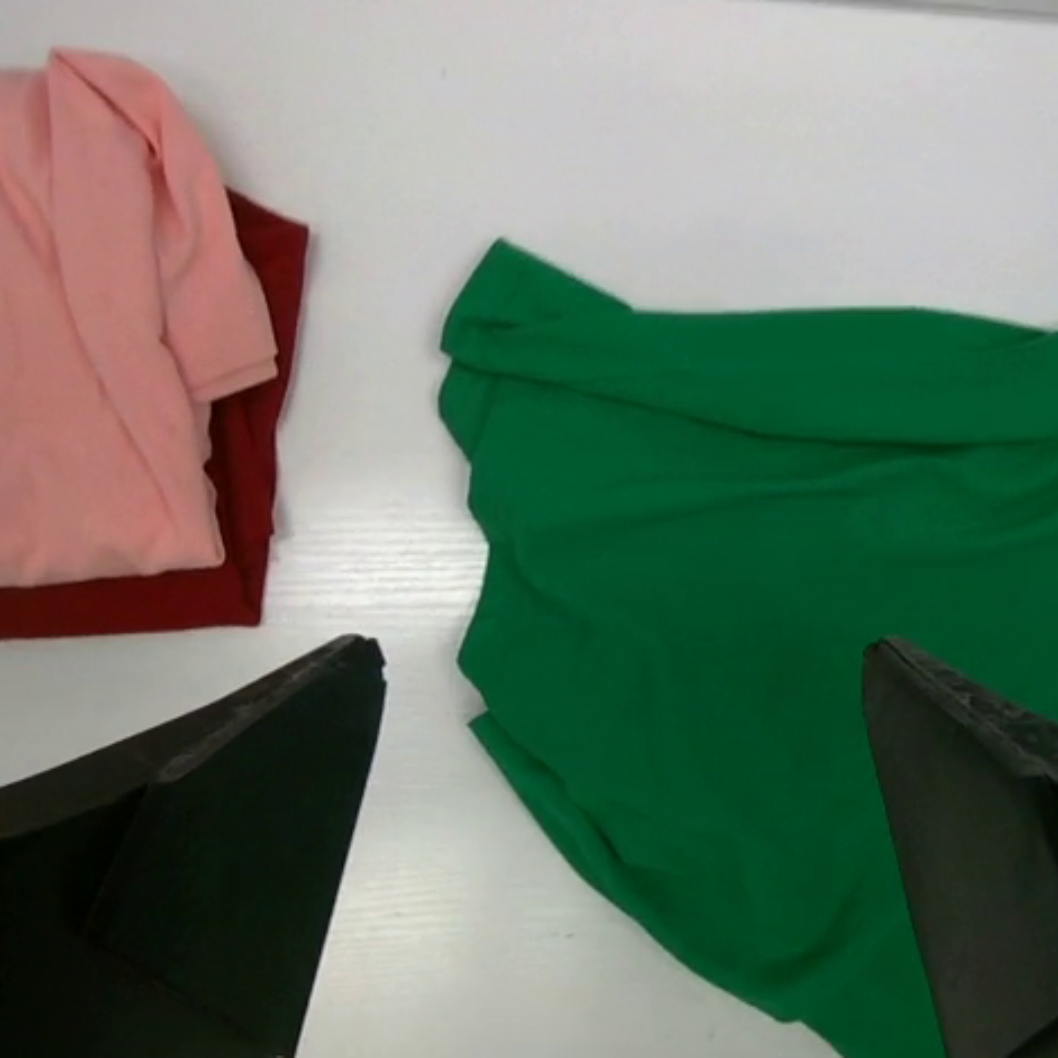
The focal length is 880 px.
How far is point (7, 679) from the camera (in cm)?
38.1
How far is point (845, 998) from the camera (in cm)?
40.3
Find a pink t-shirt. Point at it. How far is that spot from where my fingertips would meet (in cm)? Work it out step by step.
Where the fingertips would meet: at (622, 647), depth: about 14.9 cm
Pink t-shirt: at (99, 308), depth: about 34.4 cm
Ahead = object depth - fingertip depth = 34.4 - 14.9 = 19.5 cm
Right of the fingertips: about -21.5 cm
Down from the fingertips: about -11.2 cm
Total distance = sqrt(ahead^2 + right^2 + down^2) = sqrt(19.5^2 + (-21.5)^2 + (-11.2)^2) = 31.1 cm
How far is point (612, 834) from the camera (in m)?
0.388
